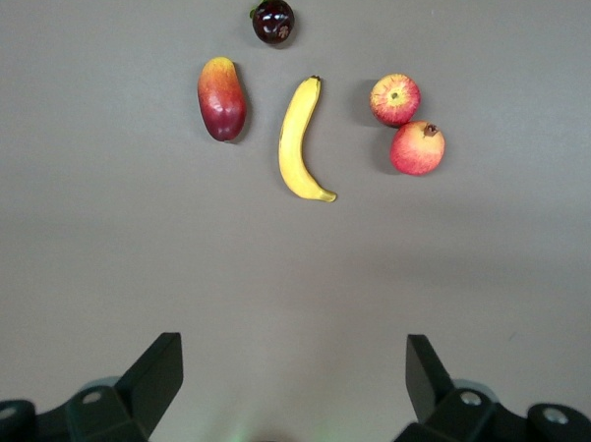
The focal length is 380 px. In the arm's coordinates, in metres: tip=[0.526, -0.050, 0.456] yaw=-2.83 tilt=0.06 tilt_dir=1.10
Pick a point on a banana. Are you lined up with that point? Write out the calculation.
Banana: pixel (300, 182)
Spot straight below the gripper: (324, 211)
Gap right in the picture: about -0.035 m
Gap up in the picture: about 0.049 m
Picture right, in the arm's axes = (cos(yaw), sin(yaw)) = (cos(-2.83), sin(-2.83)) = (-0.952, -0.307)
Picture up, in the arm's axes = (-sin(yaw), cos(yaw)) = (0.307, -0.952)
Move = gap right * picture right + gap up * picture up = -0.035 * (-0.952, -0.307) + 0.049 * (0.307, -0.952) = (0.048, -0.036) m
Target = tip + move = (0.526, -0.050) + (0.048, -0.036) = (0.574, -0.086) m
Length of the move = sqrt(0.048^2 + (-0.036)^2) = 0.060 m
Lined up (within 0.02 m)? 0.060 >= 0.02, so no
